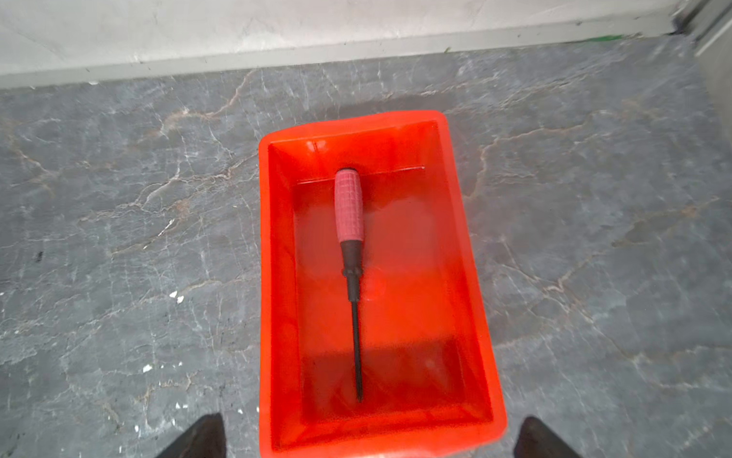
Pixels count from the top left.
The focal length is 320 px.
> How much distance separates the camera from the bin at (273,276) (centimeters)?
20.3cm
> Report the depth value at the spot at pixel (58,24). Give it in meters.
0.327m
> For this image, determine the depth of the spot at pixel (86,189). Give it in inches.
11.8in
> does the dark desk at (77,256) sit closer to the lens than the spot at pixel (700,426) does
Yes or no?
no
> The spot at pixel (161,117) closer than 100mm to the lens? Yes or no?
no
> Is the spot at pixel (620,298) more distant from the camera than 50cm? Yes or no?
no
